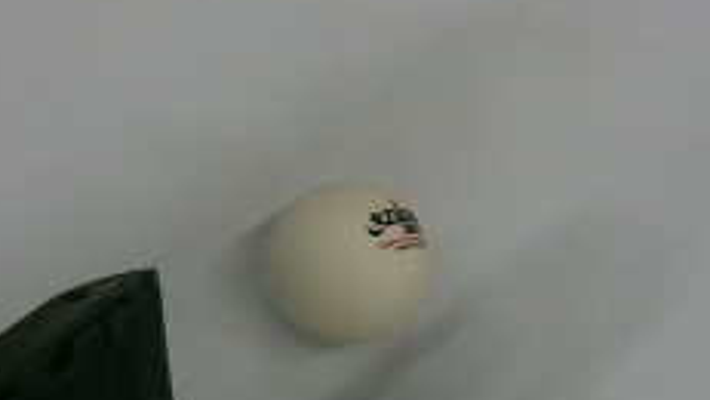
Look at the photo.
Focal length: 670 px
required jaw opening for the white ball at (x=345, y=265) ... 4.0 cm
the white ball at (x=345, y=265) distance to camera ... 14.8 cm
